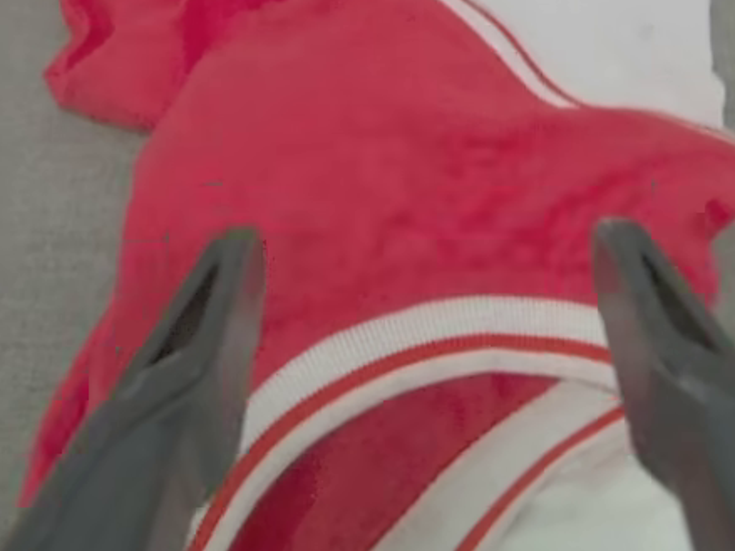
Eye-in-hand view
How far off is the point at x=113, y=488 from whoever took this picture?
Answer:
77 millimetres, roughly.
Find the distance between the garment located at x=404, y=213 and the camera.
Answer:
Estimated at 181 millimetres.
Under 300 millimetres from the camera, the point at x=678, y=185? (yes/no)
Answer:
Yes
